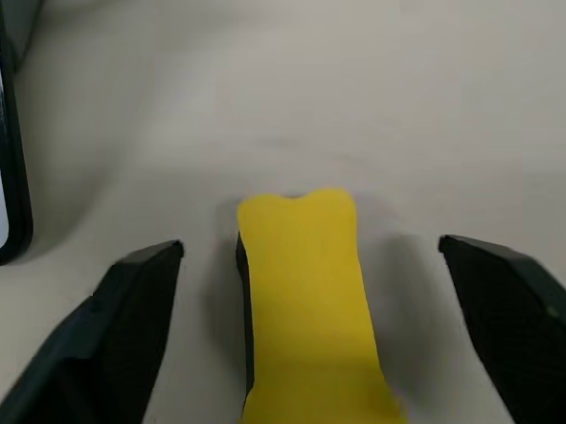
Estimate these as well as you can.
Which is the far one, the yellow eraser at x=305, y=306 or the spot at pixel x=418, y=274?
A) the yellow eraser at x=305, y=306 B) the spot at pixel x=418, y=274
B

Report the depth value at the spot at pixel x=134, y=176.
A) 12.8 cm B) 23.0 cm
A

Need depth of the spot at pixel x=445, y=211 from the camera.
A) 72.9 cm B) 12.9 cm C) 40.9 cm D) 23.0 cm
B

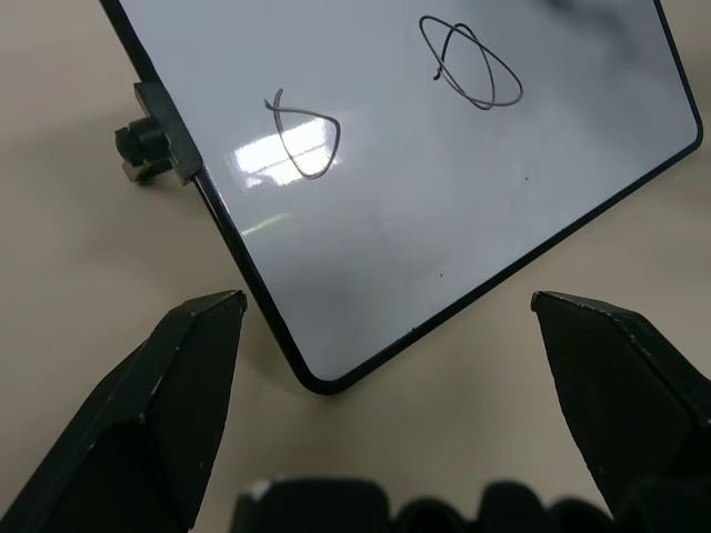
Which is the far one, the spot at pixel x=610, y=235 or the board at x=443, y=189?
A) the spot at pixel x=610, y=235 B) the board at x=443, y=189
A

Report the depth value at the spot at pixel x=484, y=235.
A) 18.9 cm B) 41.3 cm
A

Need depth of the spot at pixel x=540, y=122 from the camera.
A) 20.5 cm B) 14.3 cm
A

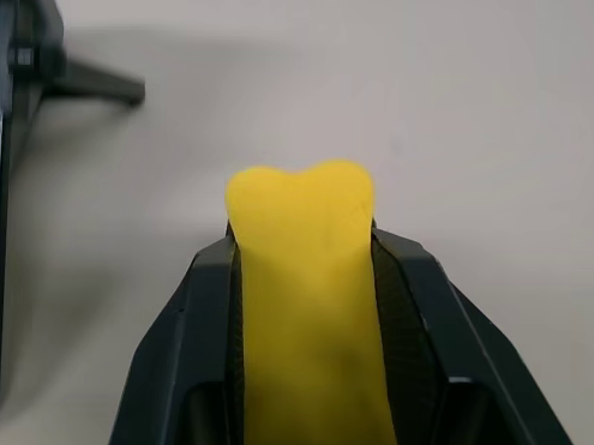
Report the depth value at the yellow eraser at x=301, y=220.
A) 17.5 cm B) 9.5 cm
B

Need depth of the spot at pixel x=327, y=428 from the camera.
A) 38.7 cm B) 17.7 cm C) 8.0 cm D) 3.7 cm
C

